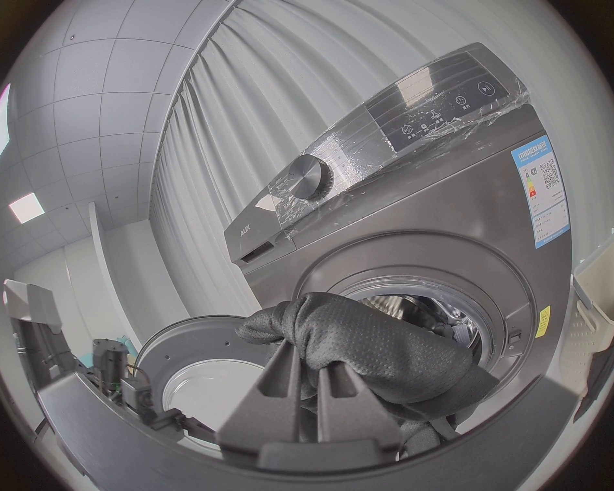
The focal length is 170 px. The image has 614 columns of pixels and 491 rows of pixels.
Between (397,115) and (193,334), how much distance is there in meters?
0.455

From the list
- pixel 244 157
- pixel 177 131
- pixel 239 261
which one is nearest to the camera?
pixel 239 261

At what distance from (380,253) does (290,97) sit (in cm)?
94.5

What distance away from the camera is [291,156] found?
0.817m

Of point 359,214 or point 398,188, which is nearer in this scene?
point 398,188

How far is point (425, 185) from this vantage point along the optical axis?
0.150 meters

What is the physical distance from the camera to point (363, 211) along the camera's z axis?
197mm

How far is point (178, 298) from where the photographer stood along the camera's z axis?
2888mm

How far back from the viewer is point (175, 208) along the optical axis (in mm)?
1822

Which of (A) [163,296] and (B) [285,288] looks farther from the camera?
(A) [163,296]

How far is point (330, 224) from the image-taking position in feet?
0.744

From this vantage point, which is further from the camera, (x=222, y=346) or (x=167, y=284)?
(x=167, y=284)

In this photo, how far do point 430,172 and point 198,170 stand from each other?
1696 mm

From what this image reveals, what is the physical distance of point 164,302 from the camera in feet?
8.751

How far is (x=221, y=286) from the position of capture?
158.9cm

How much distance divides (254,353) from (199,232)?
1634mm

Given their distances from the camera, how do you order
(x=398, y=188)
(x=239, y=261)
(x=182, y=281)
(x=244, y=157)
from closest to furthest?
(x=398, y=188) → (x=239, y=261) → (x=244, y=157) → (x=182, y=281)

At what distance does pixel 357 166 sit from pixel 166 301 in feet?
13.223

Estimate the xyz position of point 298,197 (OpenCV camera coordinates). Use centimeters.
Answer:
(-1.1, -6.5, 22.2)

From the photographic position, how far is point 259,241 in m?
0.310

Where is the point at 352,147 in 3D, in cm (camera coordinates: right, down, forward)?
(5.4, -11.6, 17.8)

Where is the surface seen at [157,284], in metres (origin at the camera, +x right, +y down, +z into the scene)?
(-3.052, 0.800, 2.683)

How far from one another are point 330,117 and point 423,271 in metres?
0.791
